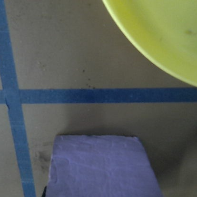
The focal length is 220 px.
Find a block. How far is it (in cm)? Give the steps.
Location: (101, 183)
Edge pixels: (48, 181), (157, 181)
Apparent span = 157 - 48 = 109 px
Real span ≈ 5.8 cm
Distance = focal length × real span / apparent span = 220 × 5.8 / 109 = 11.7 cm
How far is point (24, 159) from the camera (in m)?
0.166
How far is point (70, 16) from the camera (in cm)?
11.8
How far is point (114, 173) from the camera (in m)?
0.119
